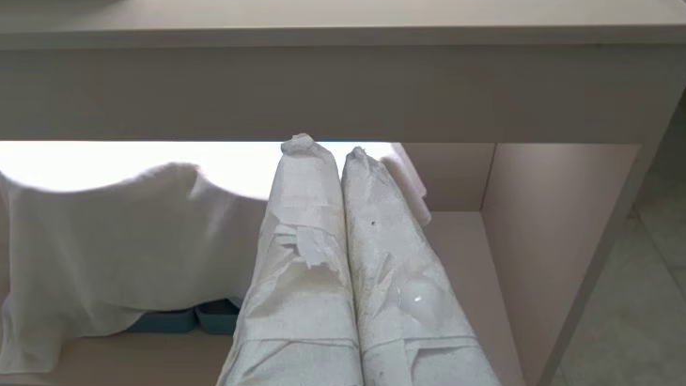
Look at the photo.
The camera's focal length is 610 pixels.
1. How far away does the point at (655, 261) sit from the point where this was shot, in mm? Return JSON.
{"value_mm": 1471}
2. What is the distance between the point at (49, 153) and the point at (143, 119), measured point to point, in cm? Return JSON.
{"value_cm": 28.4}
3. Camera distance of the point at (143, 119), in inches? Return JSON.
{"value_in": 19.3}
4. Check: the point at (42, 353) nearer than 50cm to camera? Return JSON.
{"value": false}
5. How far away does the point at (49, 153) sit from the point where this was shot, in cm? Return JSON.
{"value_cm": 70.3}
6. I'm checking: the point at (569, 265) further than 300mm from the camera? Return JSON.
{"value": true}
